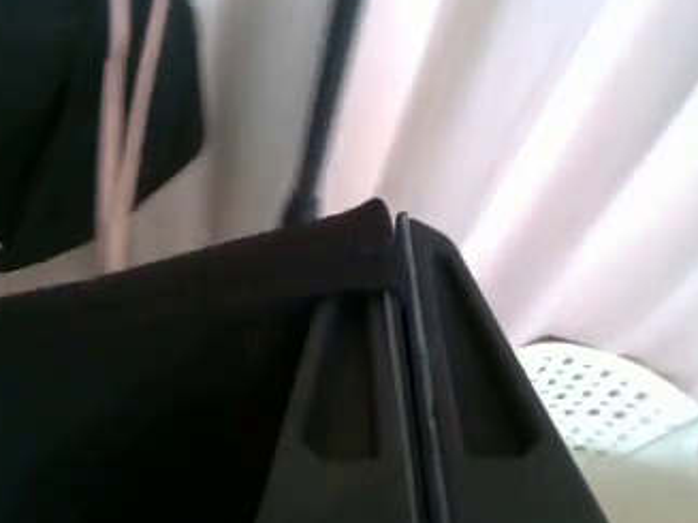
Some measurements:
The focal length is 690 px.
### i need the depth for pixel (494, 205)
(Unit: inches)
Around 32.9 inches.

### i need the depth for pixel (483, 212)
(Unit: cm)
84.0 centimetres.

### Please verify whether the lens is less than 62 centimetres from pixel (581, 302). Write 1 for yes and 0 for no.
0

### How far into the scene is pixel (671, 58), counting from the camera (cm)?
70.5 centimetres.

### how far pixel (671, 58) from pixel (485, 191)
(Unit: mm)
Best guess: 234 millimetres.

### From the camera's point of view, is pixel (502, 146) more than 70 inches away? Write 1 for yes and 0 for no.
0

